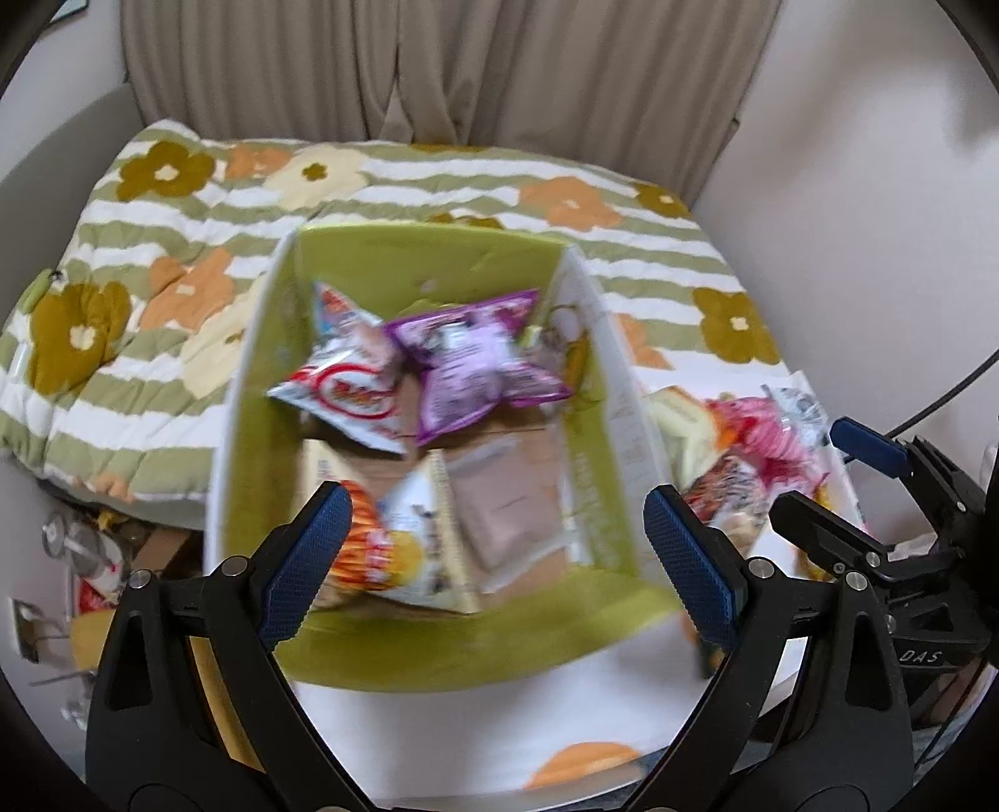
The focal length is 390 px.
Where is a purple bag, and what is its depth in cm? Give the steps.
Location: (466, 350)
Opposite edges: (458, 307), (491, 409)
Size in the image = √((491 − 458)² + (409 − 307)²) = 107 px
Actual size ≈ 8.3 cm
Depth = focal length × actual size / size in the image = 390 × 8.3 / 107 = 30.3 cm
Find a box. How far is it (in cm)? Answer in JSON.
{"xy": [400, 269], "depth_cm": 30.6}
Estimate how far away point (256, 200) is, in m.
0.681
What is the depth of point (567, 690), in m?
0.223
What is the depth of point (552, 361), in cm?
34.7
